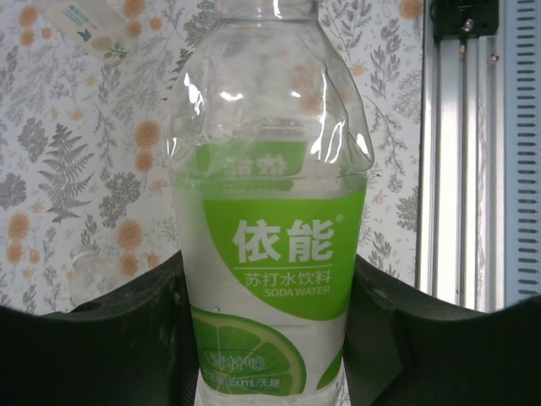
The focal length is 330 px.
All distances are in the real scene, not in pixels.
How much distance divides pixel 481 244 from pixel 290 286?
1.216 ft

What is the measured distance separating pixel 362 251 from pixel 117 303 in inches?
14.14

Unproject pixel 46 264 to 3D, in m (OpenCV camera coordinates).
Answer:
(-0.331, 0.091, 0.490)

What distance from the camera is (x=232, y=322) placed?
0.314 ft

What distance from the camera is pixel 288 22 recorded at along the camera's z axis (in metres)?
0.081

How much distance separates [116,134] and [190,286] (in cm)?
46.3

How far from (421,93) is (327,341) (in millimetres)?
397

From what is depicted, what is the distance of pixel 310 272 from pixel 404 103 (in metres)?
0.388

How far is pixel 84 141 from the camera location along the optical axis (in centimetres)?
50.3

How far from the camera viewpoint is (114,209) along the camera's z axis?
1.567 ft

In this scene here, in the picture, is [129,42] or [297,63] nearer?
[297,63]

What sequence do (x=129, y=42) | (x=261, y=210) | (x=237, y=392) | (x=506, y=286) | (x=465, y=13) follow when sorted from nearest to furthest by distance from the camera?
(x=261, y=210) → (x=237, y=392) → (x=506, y=286) → (x=465, y=13) → (x=129, y=42)

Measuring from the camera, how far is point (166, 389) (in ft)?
0.279

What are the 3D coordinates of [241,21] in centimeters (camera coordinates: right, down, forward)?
(-0.7, -4.6, 8.2)

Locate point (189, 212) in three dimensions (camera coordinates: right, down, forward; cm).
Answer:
(-2.0, 0.2, 8.7)

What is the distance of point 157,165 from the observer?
47.2 centimetres

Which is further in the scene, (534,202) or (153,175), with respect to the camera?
(153,175)

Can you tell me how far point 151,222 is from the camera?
18.20 inches

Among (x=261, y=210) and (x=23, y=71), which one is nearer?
(x=261, y=210)

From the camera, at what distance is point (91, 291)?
468mm

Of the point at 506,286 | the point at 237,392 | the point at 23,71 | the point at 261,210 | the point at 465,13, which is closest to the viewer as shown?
the point at 261,210

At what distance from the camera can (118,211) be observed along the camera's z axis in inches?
18.72

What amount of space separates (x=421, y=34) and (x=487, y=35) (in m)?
0.074
